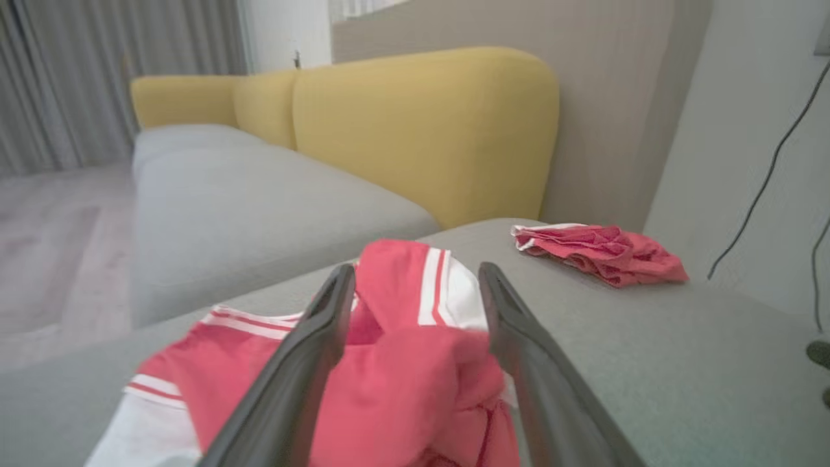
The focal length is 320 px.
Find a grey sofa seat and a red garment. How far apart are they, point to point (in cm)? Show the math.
Grey sofa seat: at (707, 383), depth ≈ 24.7 cm
Red garment: at (612, 253), depth ≈ 35.0 cm
Gap across the image ≈ 10.6 cm
Depth gap = 35.0 - 24.7 = 10.3 cm
Distance = sqrt(gap across the image^2 + depth gap^2) = sqrt(10.6^2 + 10.3^2) = 14.8 cm
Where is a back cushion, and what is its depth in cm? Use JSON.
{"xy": [263, 91], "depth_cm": 164.4}
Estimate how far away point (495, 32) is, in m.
0.877
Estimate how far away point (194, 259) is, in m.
0.463
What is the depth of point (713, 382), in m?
0.249
